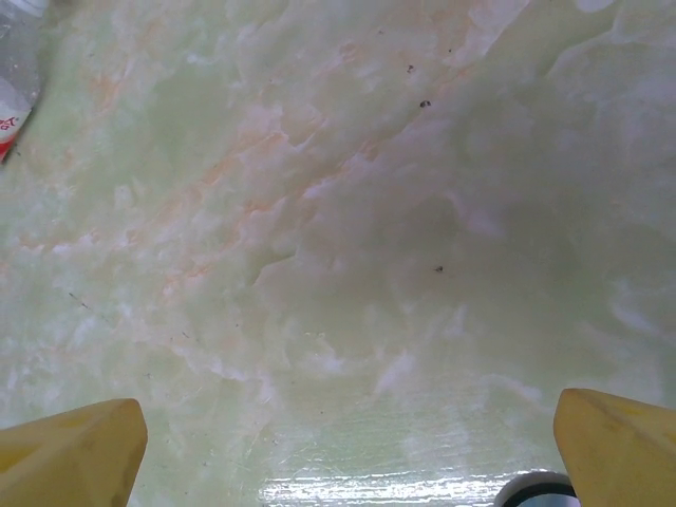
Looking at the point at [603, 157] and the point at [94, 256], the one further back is the point at [94, 256].
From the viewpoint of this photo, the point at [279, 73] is 205 millimeters away.
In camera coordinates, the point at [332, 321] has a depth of 186 millimeters.
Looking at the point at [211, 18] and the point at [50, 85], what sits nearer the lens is the point at [211, 18].
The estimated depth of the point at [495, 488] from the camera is 157 millimeters.
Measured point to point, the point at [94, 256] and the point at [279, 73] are 153 millimeters apart.
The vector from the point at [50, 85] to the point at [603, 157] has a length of 323 millimeters.
